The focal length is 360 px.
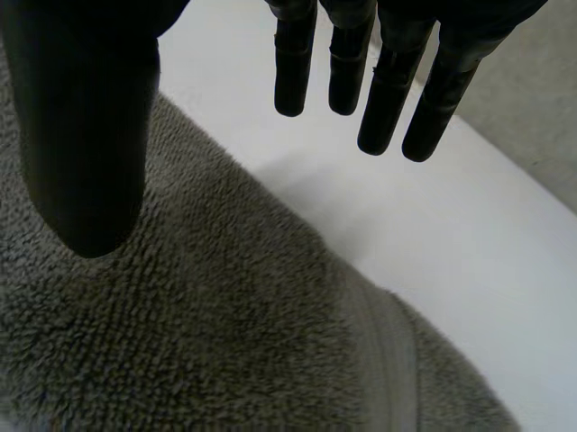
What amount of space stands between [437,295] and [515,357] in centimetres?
7.6

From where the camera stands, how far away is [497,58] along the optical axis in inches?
19.48

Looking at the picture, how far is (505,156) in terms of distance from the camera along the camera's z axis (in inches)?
20.97

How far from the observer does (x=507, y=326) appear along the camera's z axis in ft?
0.986

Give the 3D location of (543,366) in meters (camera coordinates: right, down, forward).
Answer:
(0.210, 0.125, 0.286)

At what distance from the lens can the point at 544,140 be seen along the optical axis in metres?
0.499

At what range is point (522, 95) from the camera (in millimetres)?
495

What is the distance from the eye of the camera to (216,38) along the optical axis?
14.01 inches

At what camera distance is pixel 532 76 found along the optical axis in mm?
479

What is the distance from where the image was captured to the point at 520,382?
0.270 metres

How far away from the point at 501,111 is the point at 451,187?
21.4 cm

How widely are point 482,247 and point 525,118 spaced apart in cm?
26.6

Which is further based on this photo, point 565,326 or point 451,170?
point 451,170

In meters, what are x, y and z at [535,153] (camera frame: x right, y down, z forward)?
(0.363, -0.087, 0.512)

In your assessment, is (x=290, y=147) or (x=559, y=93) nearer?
(x=290, y=147)

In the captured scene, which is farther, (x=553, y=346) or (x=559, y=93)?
(x=559, y=93)

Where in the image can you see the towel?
(226, 342)

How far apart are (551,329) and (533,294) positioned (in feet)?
0.115
